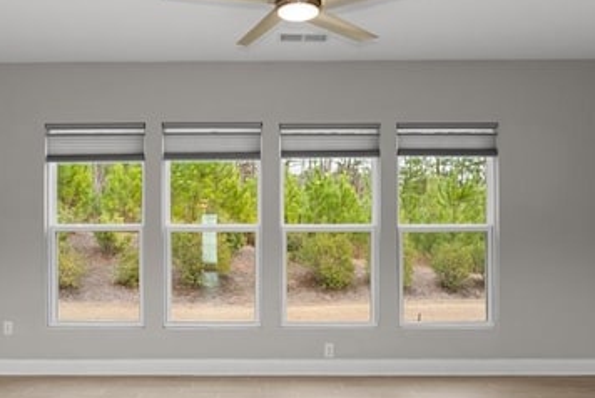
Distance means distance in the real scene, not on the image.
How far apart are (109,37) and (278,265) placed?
2370 mm

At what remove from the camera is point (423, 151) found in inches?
234

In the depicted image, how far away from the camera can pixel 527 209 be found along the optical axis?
233 inches

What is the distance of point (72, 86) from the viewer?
576 cm

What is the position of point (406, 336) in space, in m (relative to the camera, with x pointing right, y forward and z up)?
(0.97, 5.79, -1.24)

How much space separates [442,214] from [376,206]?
2.00ft

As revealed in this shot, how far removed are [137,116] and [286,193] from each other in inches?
59.1

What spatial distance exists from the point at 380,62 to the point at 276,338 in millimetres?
2625

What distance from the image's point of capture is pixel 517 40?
5377mm

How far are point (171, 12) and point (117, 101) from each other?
1.49 metres

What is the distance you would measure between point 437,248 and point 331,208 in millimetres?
1021

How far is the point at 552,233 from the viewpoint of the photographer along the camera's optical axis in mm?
5898

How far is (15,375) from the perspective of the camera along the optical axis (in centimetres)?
554

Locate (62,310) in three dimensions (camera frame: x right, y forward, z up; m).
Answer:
(-2.15, 5.75, -1.02)

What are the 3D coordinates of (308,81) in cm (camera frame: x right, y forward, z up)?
(9, 586, 104)

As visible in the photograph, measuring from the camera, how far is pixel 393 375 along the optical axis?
5693 mm

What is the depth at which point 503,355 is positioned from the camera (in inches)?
229

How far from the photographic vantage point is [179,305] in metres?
5.78
